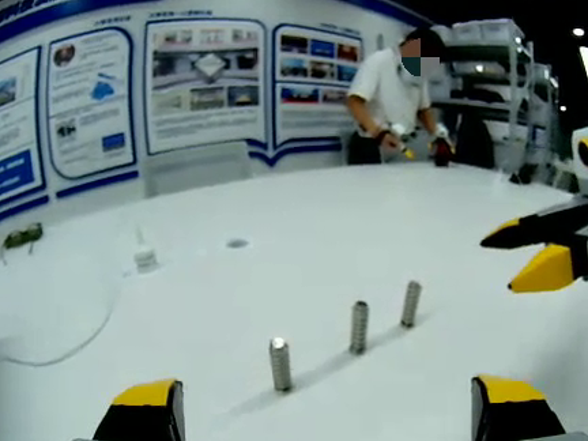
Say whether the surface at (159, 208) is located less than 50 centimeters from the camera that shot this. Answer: no
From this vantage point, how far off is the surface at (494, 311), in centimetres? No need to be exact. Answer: Maybe 29 centimeters.
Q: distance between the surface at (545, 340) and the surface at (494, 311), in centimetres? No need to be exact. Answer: Somewhere around 8 centimeters.
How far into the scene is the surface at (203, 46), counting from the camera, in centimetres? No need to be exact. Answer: That's 182 centimeters.
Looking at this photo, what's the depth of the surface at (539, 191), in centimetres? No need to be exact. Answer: I'd say 102 centimeters.
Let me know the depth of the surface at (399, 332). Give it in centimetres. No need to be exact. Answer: The camera is 28 centimeters from the surface at (399, 332).
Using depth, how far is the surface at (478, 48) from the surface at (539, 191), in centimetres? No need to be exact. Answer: Roughly 159 centimeters.
